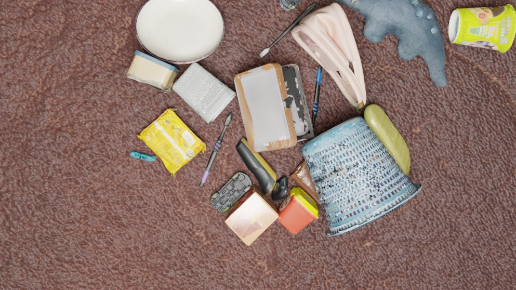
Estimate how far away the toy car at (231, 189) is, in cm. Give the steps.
Endpoints: (247, 175), (214, 208)
Actual size ~ 10.8 cm
Size in pixels = sqrt((247 - 214)**2 + (208 - 175)**2) = 47 px
Focal length ~ 480 px
Distance from the camera = focal length * actual size / size in pixels = 480 * 10.8 / 47 = 110.3 cm
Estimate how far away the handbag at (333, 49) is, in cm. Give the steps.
Endpoints: (296, 25), (365, 103)
Actual size ~ 22.7 cm
Size in pixels = sqrt((365 - 296)**2 + (103 - 25)**2) = 104 px
Distance from the camera = focal length * actual size / size in pixels = 480 * 22.7 / 104 = 104.8 cm
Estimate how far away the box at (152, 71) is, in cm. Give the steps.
Endpoints: (131, 63), (174, 80)
Actual size ~ 9.9 cm
Size in pixels = sqrt((174 - 131)**2 + (80 - 63)**2) = 46 px
Distance from the camera = focal length * actual size / size in pixels = 480 * 9.9 / 46 = 103.3 cm
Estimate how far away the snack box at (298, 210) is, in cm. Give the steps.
Endpoints: (310, 196), (284, 226)
Actual size ~ 9.2 cm
Size in pixels = sqrt((310 - 284)**2 + (226 - 196)**2) = 40 px
Distance from the camera = focal length * actual size / size in pixels = 480 * 9.2 / 40 = 110.4 cm
